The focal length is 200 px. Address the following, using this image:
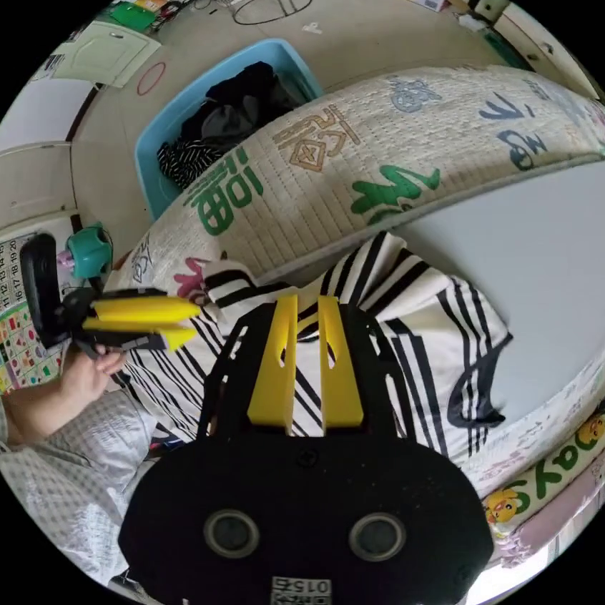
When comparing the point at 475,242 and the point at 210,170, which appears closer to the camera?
the point at 475,242

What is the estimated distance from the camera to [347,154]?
5.93 inches

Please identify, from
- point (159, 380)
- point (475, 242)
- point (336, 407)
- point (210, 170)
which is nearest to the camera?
point (336, 407)

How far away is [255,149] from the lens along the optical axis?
17.4cm

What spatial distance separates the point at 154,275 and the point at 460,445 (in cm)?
58.3

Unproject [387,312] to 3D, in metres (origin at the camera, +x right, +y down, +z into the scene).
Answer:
(0.068, 0.008, 0.153)

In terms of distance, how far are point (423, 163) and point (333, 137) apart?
3.40 inches

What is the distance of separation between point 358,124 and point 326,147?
0.04 m

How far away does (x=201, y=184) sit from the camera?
0.20 metres

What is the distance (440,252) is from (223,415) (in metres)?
0.20

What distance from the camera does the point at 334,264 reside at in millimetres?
181

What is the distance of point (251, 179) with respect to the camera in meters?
0.18

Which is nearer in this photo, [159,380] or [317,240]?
[317,240]

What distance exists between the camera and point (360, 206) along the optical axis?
0.16 meters

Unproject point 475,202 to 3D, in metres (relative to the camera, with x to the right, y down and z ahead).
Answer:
(0.160, -0.093, 0.131)

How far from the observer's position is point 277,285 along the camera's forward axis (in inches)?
7.64

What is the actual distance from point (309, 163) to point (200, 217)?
13.9 centimetres

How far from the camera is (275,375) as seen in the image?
0.241ft

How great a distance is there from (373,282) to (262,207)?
0.13 m

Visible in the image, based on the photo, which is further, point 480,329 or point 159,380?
point 159,380

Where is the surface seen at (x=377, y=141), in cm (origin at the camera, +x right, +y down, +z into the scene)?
(6.7, -14.6, 14.1)

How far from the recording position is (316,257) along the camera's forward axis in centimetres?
18.4

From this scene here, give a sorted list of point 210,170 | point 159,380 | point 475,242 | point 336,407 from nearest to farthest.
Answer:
point 336,407, point 475,242, point 210,170, point 159,380
